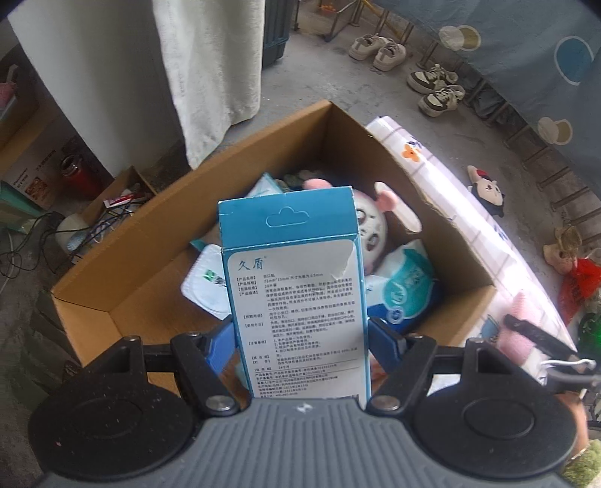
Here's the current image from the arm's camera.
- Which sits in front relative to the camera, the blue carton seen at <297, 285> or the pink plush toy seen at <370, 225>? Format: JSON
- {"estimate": "blue carton"}
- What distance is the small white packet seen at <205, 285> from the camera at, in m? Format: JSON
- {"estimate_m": 0.268}
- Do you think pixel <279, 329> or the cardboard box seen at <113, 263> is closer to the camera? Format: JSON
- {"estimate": "pixel <279, 329>"}
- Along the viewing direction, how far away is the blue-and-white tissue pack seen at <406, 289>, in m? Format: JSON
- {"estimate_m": 0.299}
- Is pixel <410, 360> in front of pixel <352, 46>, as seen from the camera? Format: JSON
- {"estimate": true}
